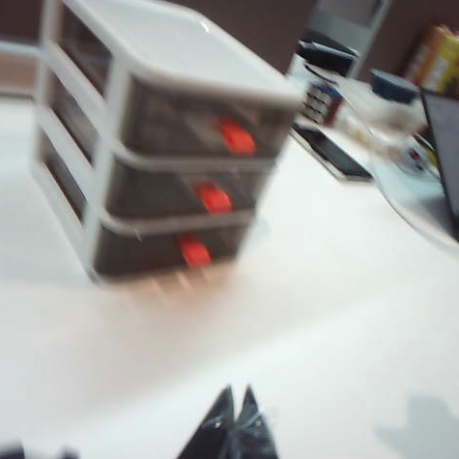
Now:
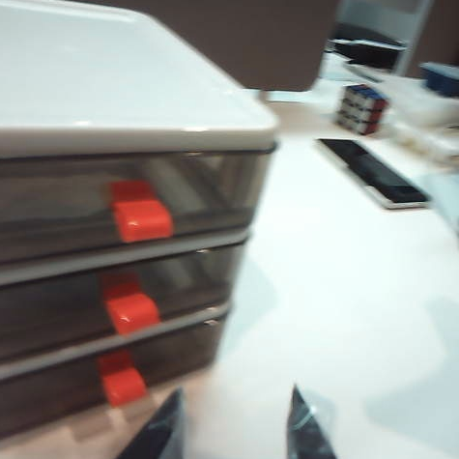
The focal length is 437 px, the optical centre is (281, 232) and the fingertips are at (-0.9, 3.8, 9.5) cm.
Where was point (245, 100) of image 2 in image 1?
[281, 79]
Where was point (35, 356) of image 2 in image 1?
[156, 219]
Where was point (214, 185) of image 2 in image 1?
[254, 133]
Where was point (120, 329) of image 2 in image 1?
[208, 210]
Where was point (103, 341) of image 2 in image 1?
[192, 220]
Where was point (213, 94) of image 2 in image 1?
[261, 73]
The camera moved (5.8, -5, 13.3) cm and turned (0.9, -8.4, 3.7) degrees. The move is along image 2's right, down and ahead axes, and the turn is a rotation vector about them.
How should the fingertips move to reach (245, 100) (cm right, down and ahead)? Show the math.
In image 1: (281, 79)
Lens distortion: small
Corrected for the turn = (281, 79) rotated by (-0.9, 8.4, -3.7) degrees = (336, 84)
Parallax in x = 336 − 245 = 91 px
Pixels from centre = 336 − 281 = 55 px
Depth = (focal length × move right − pixels from centre × move ahead) ÷ parallax = (437 × 5.8 − 55 × 13.3) ÷ 91 = (2534.6 − 731.5) ÷ 91 = 1803.1 ÷ 91 = 19.8 cm
Right of the camera = (x − centre x) × depth ÷ focal length = (245 − 281) × 19.8 ÷ 437 = -1.6 cm
Down from the camera = (y − centre y) × depth ÷ focal length = (100 − 232) × 19.8 ÷ 437 = -6.0 cm
Offset = (right, down, depth) − fingertips = (-1.6, -6.0, 19.8) − (-0.9, 3.8, 9.5) = (-0.7, -9.8, 10.3) cm
Between the fingers? no
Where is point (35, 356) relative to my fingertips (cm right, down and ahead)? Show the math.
In image 1: (156, 219)
Lens distortion: small
Corrected for the turn = (156, 219) rotated by (-0.9, 8.4, -3.7) degrees = (223, 232)
Parallax in x = 223 − 35 = 188 px
Pixels from centre = 223 − 281 = -58 px
Depth = (focal length × move right − pixels from centre × move ahead) ÷ parallax = (437 × 5.8 − (-58) × 13.3) ÷ 188 = (2534.6 − (-771.4)) ÷ 188 = 3306 ÷ 188 = 17.6 cm
Right of the camera = (x − centre x) × depth ÷ focal length = (35 − 281) × 17.6 ÷ 437 = -9.9 cm
Down from the camera = (y − centre y) × depth ÷ focal length = (356 − 232) × 17.6 ÷ 437 = 5.0 cm
Offset = (right, down, depth) − fingertips = (-9.9, 5.0, 17.6) − (-0.9, 3.8, 9.5) = (-9.0, 1.2, 8.1) cm
Between the fingers? no
